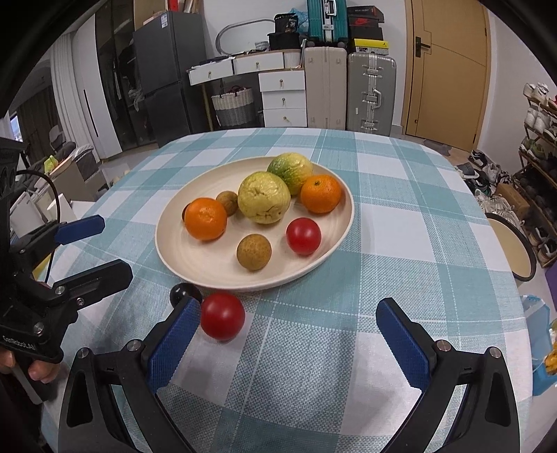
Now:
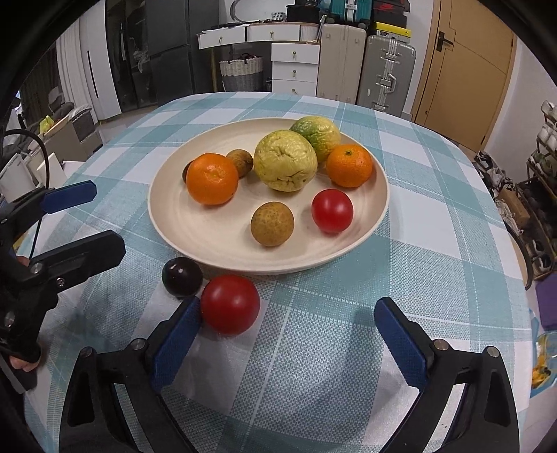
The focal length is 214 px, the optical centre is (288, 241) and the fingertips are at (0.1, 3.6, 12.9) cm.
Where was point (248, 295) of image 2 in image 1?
[236, 308]
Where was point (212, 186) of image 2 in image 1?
[205, 225]
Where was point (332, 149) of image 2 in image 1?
[305, 181]
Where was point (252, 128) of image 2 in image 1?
[239, 168]
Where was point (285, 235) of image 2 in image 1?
[263, 260]
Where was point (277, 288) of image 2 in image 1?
[261, 302]
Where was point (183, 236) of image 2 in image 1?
[185, 266]
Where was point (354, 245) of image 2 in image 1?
[318, 261]
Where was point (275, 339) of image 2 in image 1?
[260, 343]
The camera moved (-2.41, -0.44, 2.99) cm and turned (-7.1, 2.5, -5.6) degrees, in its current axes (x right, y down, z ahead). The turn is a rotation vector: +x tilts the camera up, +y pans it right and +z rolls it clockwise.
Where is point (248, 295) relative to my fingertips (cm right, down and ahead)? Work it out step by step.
In image 1: (236, 308)
Lens distortion: too large to triangulate
Depth ≈ 10.0 cm
Right of the camera = (x - centre x) · depth / focal length = (248 - 288) · 10.0 / 214 = -1.9 cm
Down from the camera = (y - centre y) · depth / focal length = (295 - 241) · 10.0 / 214 = 2.5 cm
Offset = (right, down, depth) - fingertips = (-1.9, 2.5, 10.0) - (0.1, 3.6, 12.9) = (-2.0, -1.1, -2.9) cm
Between the fingers? maybe
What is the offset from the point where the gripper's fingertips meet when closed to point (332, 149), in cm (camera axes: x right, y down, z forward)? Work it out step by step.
In image 1: (305, 181)
Lens distortion: too large to triangulate
Depth ≈ 17.6 cm
Right of the camera ≈ 4.0 cm
Down from the camera ≈ -8.2 cm
Offset = (right, down, depth) - fingertips = (4.0, -8.2, 17.6) - (0.1, 3.6, 12.9) = (3.9, -11.8, 4.7) cm
Between the fingers? no
